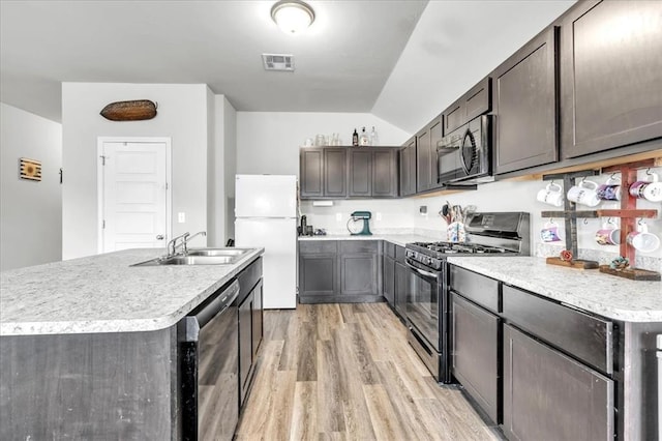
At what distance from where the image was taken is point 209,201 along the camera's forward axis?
3.91m

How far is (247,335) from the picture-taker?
1.97 m

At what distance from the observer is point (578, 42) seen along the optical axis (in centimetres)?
136

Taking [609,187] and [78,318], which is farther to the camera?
[609,187]

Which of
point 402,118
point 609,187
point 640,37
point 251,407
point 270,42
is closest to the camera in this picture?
point 640,37

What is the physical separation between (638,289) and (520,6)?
1.67m

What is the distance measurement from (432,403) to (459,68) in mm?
2585

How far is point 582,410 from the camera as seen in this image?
1077 millimetres

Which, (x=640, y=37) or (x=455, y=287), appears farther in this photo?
(x=455, y=287)

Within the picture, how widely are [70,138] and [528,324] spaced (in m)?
4.76

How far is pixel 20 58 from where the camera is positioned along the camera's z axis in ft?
10.4

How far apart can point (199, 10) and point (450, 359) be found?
3.14m

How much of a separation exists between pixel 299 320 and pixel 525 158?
2730 mm

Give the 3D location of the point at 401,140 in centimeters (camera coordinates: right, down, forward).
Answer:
(109, -124, 483)

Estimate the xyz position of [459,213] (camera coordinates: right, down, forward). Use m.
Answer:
(1.30, -0.07, 3.16)

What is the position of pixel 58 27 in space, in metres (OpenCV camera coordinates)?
(-2.30, -1.63, 2.64)

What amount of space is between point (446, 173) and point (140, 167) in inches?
136

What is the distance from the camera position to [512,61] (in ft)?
5.98

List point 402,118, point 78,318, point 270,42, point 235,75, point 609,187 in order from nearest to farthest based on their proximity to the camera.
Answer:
point 78,318, point 609,187, point 270,42, point 235,75, point 402,118

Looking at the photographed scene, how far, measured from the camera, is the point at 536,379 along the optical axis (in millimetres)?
1309

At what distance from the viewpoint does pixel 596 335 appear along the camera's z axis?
3.35 ft

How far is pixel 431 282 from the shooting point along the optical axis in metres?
2.28

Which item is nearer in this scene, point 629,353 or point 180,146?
point 629,353
